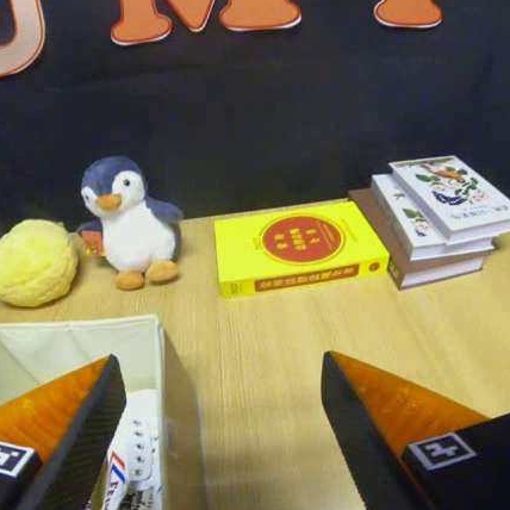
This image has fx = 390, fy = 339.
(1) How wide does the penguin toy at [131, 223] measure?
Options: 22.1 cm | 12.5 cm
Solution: 12.5 cm
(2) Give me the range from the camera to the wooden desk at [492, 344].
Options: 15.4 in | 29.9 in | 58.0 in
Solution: 15.4 in
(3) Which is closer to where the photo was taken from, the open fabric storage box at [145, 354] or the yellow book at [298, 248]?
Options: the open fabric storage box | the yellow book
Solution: the open fabric storage box
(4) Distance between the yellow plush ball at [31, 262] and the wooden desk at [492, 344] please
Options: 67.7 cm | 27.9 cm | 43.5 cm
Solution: 67.7 cm
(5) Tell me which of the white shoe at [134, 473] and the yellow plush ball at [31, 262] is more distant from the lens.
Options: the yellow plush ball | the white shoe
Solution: the yellow plush ball
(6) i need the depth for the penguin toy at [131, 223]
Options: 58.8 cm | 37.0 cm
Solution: 58.8 cm
